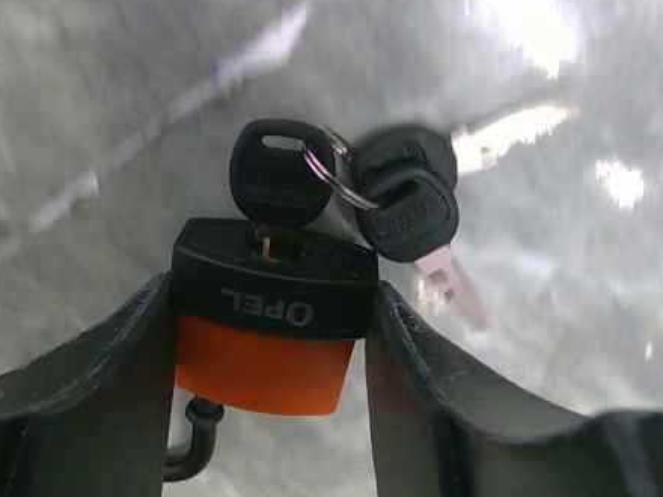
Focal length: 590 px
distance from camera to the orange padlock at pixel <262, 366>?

130 mm

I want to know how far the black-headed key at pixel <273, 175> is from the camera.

129 mm

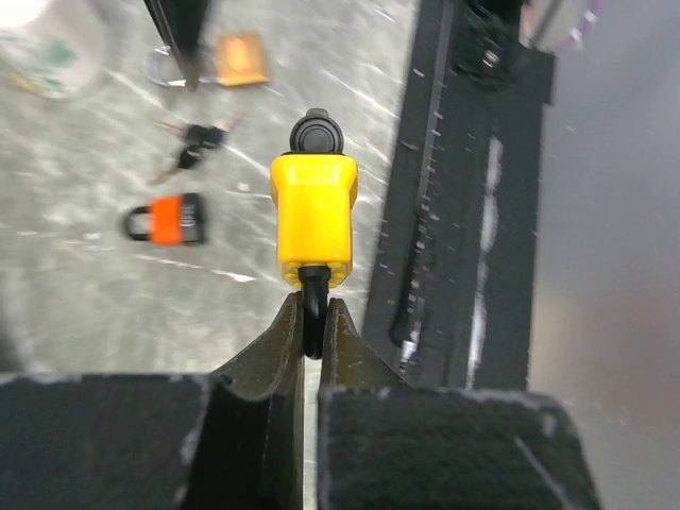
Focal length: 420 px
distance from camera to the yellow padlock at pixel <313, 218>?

126 mm

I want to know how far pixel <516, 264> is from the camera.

398 mm

